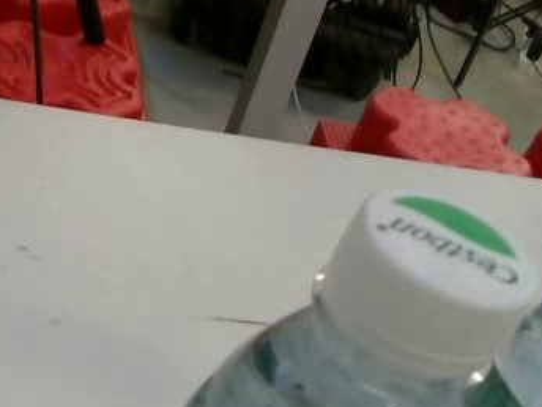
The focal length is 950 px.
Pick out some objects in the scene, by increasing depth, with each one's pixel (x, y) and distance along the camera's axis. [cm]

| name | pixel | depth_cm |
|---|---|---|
| red plastic block | [397, 122] | 72.9 |
| red plastic block | [334, 134] | 79.3 |

